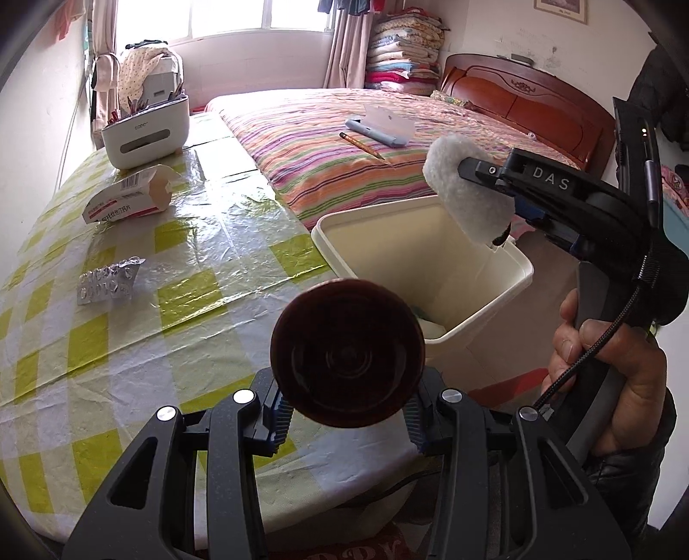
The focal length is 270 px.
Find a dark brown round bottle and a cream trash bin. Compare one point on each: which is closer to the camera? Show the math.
Dark brown round bottle: pixel (347, 358), depth ~ 9.0 cm
Cream trash bin: pixel (487, 310), depth ~ 19.7 cm
Depths: 9.0 < 19.7
Closer to the camera: dark brown round bottle
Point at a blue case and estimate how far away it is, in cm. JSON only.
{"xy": [383, 136], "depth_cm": 47.2}
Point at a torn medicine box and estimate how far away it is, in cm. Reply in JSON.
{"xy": [129, 196], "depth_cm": 22.6}
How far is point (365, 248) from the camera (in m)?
0.31
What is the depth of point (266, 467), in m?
0.12
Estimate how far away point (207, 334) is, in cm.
16.9
